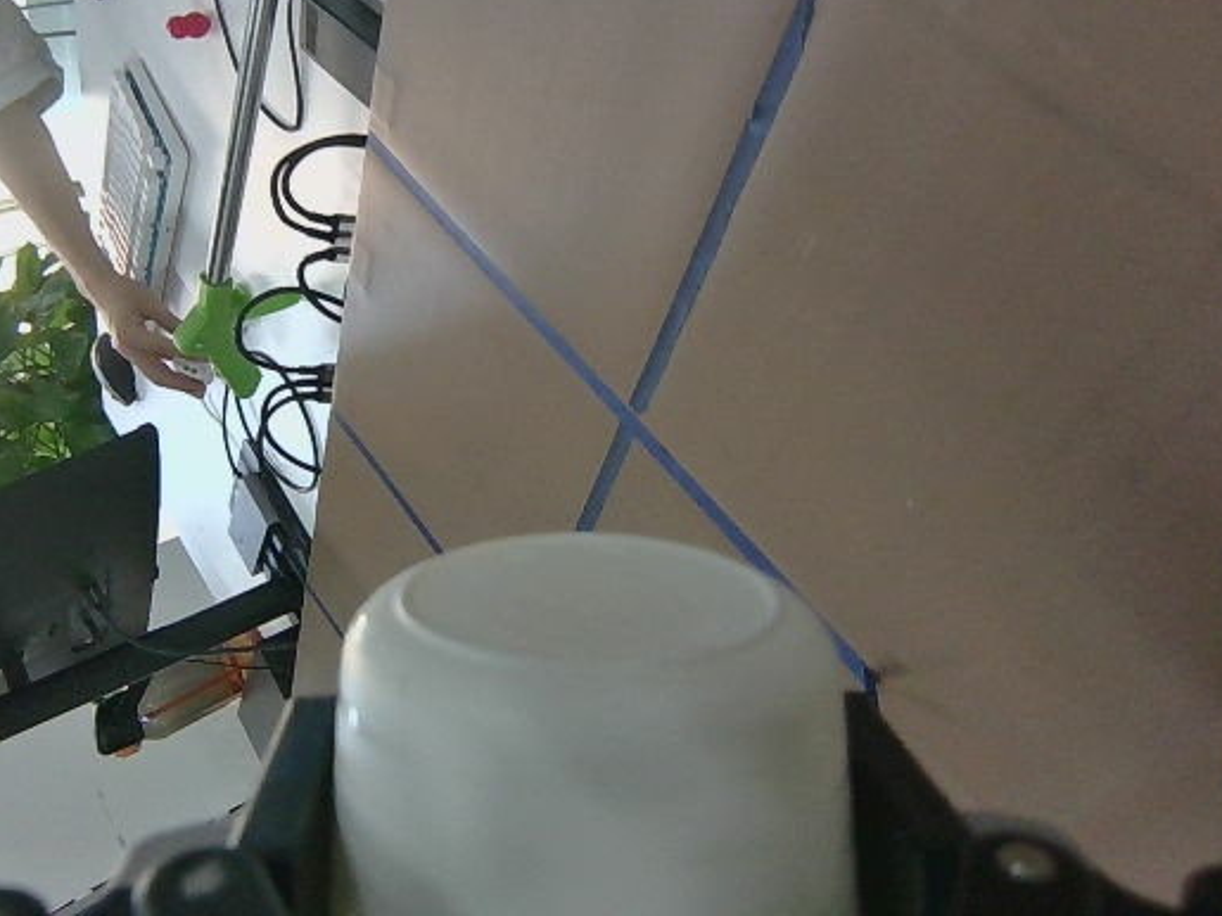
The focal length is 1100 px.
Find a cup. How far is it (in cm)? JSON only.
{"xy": [592, 720], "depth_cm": 10.6}
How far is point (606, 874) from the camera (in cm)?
10.4
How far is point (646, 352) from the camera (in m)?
0.501
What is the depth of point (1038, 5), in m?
0.313
